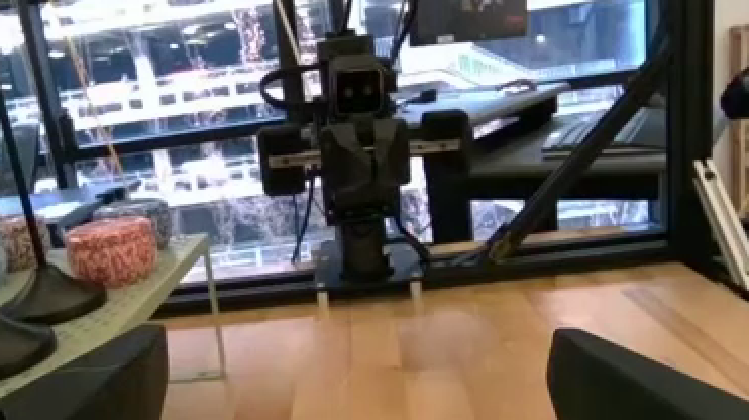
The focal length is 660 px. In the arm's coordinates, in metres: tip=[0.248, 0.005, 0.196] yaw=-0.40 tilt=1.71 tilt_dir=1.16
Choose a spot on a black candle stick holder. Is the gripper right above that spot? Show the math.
Black candle stick holder: pixel (57, 297)
Spot straight below the gripper: below the picture
Gap right in the picture ≈ -0.171 m
Gap up in the picture ≈ 0.290 m
Picture right, in the arm's axes = (cos(yaw), sin(yaw)) = (cos(-0.40), sin(-0.40)) = (0.921, -0.389)
Picture up, in the arm's axes = (-sin(yaw), cos(yaw)) = (0.389, 0.921)
Move = gap right * picture right + gap up * picture up = -0.171 * (0.921, -0.389) + 0.290 * (0.389, 0.921) = (-0.045, 0.334) m
Target = tip + move = (0.248, 0.005) + (-0.045, 0.334) = (0.203, 0.339) m
Distance to move = sqrt((-0.045)^2 + 0.334^2) = 0.337 m
Lined up (within 0.02 m)? 0.337 >= 0.02, so no
